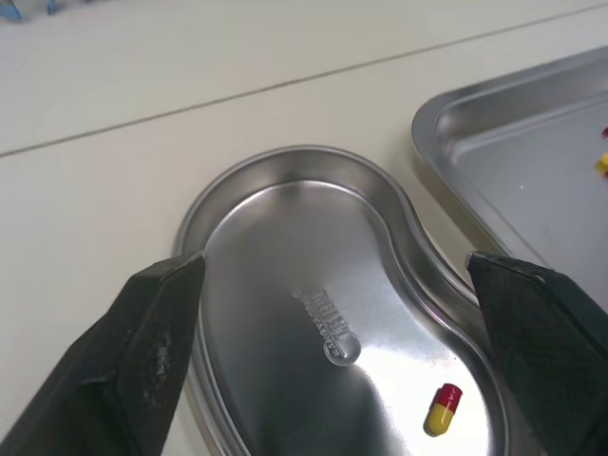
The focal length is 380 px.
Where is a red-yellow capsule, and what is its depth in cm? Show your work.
Position in the image: (446, 401)
Opposite edges: (433, 434), (452, 385)
Size in the image = √((452 - 433)² + (434 - 385)²) = 53 px
Physical size ≈ 1.9 cm
Depth = focal length · physical size / size in the image = 380 · 1.9 / 53 = 13.6 cm
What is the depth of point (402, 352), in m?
0.147
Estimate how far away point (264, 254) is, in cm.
17.7
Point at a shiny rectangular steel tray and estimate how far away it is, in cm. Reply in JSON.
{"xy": [514, 142], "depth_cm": 23.1}
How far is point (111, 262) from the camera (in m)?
0.169
